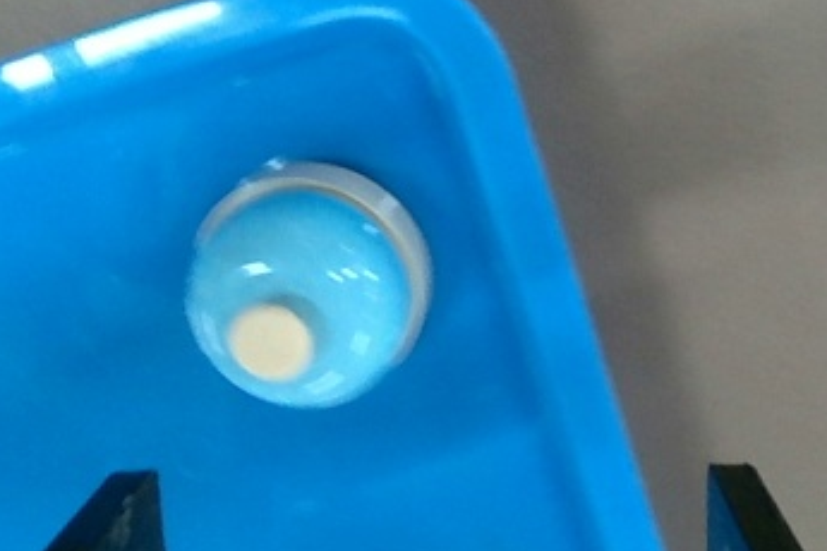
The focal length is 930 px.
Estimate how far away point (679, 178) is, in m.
0.244
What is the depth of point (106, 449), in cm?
29.1
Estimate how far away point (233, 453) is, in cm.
28.5
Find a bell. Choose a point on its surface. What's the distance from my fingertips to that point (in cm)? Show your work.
Where the fingertips would meet: pixel (433, 485), depth ≈ 16.4 cm
Bell: pixel (308, 288), depth ≈ 22.5 cm
Forward = object depth − fingertip depth = 22.5 − 16.4 = 6.1 cm
Right of the fingertips ≈ -3.4 cm
Down from the fingertips ≈ -2.6 cm
Total distance = √(forward² + right² + down²) = √(6.1² + (-3.4)² + (-2.6)²) = 7.5 cm
